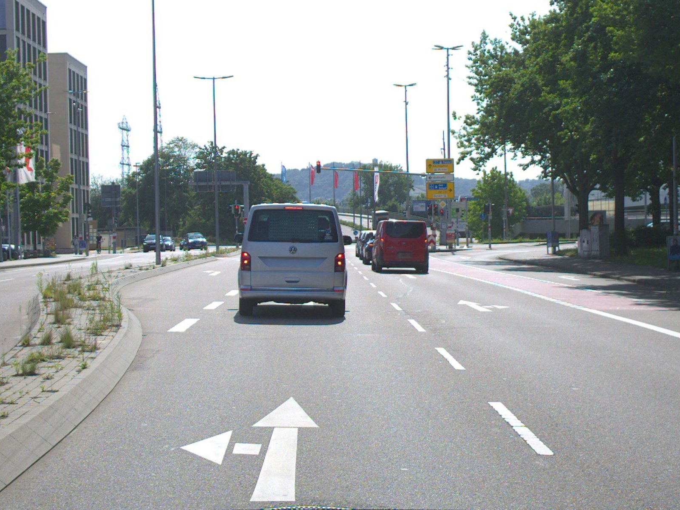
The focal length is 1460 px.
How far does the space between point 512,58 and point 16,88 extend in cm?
2679

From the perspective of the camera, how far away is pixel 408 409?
40.2ft

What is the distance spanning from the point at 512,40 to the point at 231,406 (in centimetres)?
6787

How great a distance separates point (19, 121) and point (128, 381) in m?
54.2

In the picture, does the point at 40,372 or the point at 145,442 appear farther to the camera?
the point at 40,372

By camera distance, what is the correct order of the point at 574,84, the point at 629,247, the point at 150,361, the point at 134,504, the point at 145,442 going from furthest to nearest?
1. the point at 629,247
2. the point at 574,84
3. the point at 150,361
4. the point at 145,442
5. the point at 134,504

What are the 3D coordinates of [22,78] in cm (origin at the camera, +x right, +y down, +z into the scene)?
(-1480, -815, 6779)

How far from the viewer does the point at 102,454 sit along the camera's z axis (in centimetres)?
971

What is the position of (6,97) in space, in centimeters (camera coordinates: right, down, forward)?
(-1506, -709, 6572)

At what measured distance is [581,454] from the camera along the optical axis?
9.90 meters

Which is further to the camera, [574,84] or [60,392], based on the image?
[574,84]

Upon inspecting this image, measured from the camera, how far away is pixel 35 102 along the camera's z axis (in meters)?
66.8

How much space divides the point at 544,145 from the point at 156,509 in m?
66.0

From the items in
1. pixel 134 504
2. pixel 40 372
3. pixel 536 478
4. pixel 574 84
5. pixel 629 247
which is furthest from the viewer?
pixel 629 247

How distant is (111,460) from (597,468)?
315 centimetres

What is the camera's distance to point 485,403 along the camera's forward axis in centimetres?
1272

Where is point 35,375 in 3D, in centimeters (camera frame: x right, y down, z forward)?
(-275, 108, 1311)

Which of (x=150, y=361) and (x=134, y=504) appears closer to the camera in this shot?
(x=134, y=504)

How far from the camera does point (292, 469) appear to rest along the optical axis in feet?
30.4

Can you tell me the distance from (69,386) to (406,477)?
14.7 ft

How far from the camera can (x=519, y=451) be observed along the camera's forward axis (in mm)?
10058

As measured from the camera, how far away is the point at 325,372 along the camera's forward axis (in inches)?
607

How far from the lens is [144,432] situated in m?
10.7
